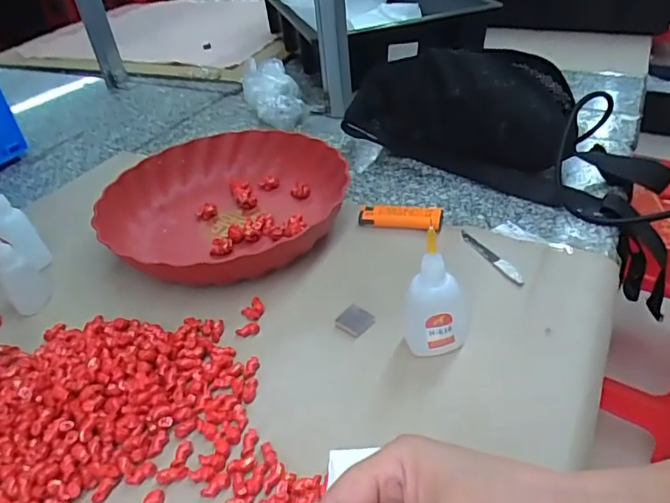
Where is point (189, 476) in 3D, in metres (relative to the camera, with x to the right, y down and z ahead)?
(-0.090, 0.138, 0.312)

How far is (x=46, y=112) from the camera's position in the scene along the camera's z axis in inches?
34.09

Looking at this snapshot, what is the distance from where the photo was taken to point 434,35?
82.4 centimetres

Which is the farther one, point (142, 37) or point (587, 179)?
point (142, 37)

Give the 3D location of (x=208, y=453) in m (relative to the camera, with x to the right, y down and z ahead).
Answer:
(-0.082, 0.130, 0.327)

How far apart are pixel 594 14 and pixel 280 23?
0.579 metres

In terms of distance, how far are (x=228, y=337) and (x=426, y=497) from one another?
0.235 m

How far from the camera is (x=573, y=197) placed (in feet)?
1.625

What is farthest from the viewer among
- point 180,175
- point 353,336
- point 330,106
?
point 330,106

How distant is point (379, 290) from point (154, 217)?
0.281 metres

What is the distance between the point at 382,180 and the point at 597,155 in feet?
0.732

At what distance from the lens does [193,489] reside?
30.6 cm

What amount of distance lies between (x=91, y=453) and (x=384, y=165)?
0.427 m

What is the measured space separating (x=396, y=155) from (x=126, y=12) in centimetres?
124.3

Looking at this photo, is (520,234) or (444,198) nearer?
(520,234)

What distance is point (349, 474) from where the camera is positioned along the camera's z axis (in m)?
0.223

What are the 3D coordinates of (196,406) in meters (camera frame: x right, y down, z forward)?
(-0.096, 0.107, 0.351)

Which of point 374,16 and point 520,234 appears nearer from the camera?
point 520,234

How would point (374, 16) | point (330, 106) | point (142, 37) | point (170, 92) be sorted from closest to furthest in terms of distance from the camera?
1. point (330, 106)
2. point (170, 92)
3. point (374, 16)
4. point (142, 37)

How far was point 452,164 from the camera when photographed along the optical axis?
0.556 meters

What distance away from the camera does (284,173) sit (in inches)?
23.01

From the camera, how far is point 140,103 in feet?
2.869

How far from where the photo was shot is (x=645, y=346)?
4.099ft
